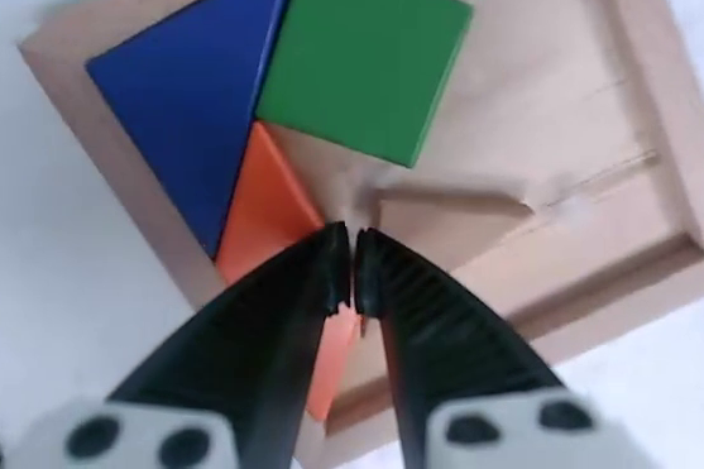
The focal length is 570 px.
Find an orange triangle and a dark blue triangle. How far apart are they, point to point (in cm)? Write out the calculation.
Orange triangle: pixel (271, 223), depth: about 12.4 cm
Dark blue triangle: pixel (196, 103), depth: about 11.7 cm
Offset across the image: about 2.9 cm
Depth offset = 12.4 - 11.7 = 0.7 cm
Distance = sqrt(offset across the image^2 + depth offset^2) = sqrt(2.9^2 + 0.7^2) = 3.0 cm
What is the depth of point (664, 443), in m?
0.154
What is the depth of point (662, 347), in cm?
14.6
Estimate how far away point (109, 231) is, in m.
0.131
